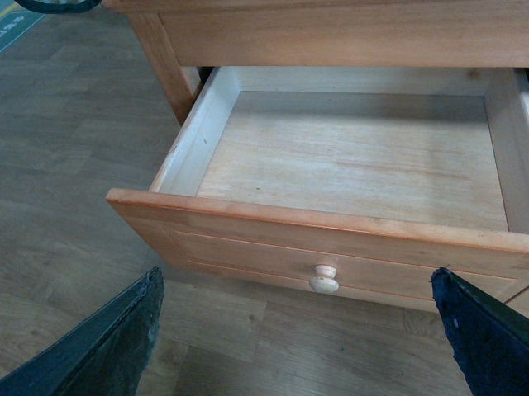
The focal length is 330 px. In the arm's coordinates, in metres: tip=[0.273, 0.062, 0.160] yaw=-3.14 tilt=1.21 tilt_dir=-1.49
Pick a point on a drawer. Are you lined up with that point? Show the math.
Drawer: pixel (273, 248)
Where the gripper would land if it went straight down: below the image
Error right in the image ≈ -0.028 m
Error up in the image ≈ 0.098 m
Image right, in the arm's axes = (cos(yaw), sin(yaw)) = (cos(-3.14), sin(-3.14)) = (-1.000, -0.002)
Image up, in the arm's axes = (-sin(yaw), cos(yaw)) = (0.002, -1.000)
Move = error right × image right + error up × image up = -0.028 × (-1.000, -0.002) + 0.098 × (0.002, -1.000) = (0.028, -0.098) m
Goal = tip + move = (0.273, 0.062) + (0.028, -0.098) = (0.301, -0.036) m
Distance to move = √(0.028² + (-0.098)²) = 0.102 m
Lined up (within 0.02 m)? 0.102 ≥ 0.02, so no
